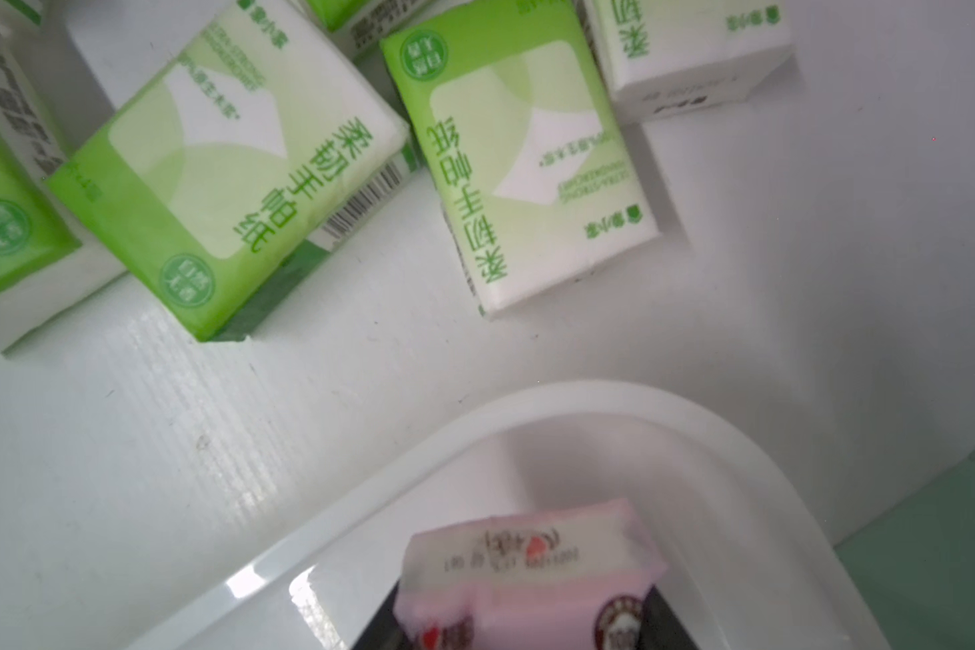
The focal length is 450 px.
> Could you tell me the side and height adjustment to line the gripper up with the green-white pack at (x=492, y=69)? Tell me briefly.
Slide 0.7 cm to the left and 9.5 cm up.
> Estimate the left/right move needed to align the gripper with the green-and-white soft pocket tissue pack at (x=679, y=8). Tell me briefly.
Probably 4.3 cm to the right.
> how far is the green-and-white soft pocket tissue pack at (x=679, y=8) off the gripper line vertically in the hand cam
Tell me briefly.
I'd say 10.8 cm up.
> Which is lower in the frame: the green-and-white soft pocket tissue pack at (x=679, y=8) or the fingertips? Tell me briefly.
In the frame, the fingertips appear lower than the green-and-white soft pocket tissue pack at (x=679, y=8).
